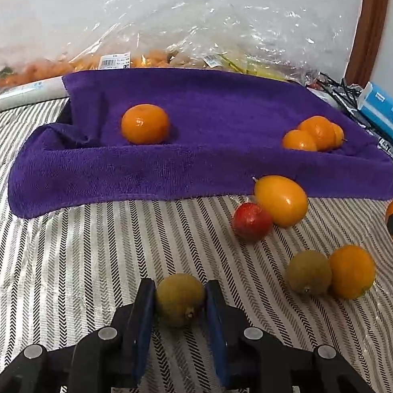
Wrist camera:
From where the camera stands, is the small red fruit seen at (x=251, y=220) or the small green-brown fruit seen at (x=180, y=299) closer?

small green-brown fruit

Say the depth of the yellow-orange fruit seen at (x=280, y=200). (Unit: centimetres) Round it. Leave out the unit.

15

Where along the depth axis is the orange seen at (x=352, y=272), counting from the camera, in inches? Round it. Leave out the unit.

5

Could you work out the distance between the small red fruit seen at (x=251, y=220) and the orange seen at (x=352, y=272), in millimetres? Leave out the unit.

71

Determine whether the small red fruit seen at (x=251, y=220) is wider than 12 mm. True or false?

True

